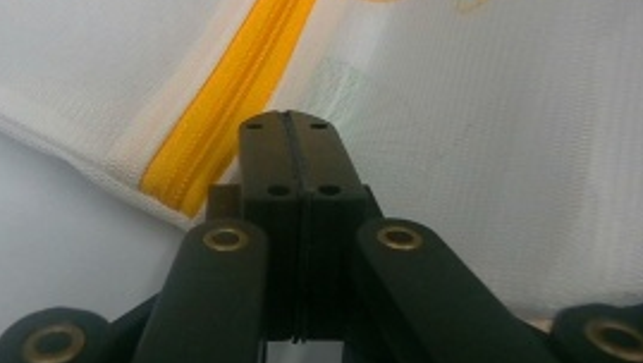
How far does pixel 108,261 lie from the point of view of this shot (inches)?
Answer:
3.9 in.
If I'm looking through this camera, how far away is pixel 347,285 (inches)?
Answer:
3.2 in.
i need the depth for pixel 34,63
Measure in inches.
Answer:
4.6 in.
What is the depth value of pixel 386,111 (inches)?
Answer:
4.4 in.
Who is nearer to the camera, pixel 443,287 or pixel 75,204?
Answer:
Pixel 443,287.
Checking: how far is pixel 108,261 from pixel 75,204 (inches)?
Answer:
0.6 in.
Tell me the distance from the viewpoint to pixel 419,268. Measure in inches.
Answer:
2.7 in.
